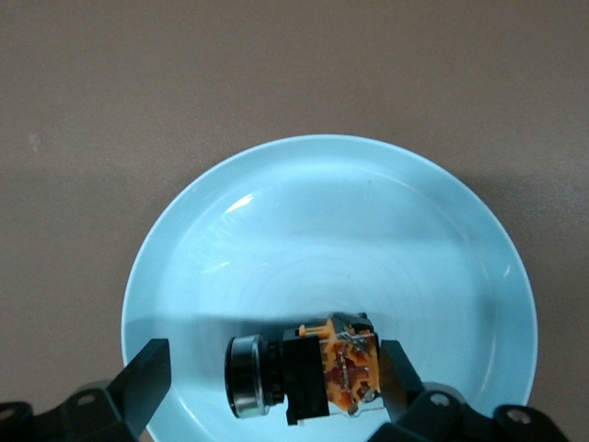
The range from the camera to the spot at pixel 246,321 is 17.4 centimeters.
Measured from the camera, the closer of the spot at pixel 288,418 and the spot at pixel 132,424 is the spot at pixel 132,424.
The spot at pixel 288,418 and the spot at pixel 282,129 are 12.9 centimeters apart.
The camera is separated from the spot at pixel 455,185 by 15.1 centimeters.
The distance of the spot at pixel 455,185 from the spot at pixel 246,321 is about 11.4 centimeters.
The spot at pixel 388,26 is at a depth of 16.4 centimeters.
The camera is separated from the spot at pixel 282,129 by 17.0 centimeters.
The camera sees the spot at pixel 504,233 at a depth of 15.0 centimeters.
